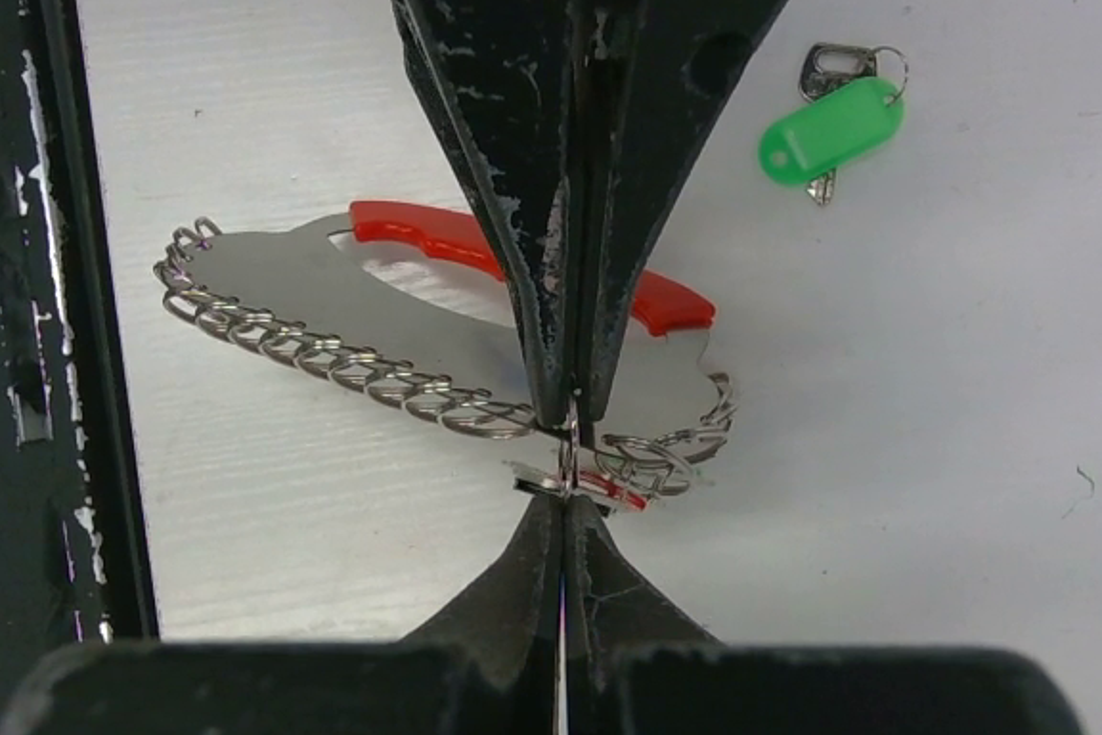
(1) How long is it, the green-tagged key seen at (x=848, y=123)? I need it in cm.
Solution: close to 4.9 centimetres
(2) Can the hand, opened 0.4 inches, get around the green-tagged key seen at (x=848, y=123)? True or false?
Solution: false
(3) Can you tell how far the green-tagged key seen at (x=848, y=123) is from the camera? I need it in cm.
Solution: 23.3 centimetres or so.
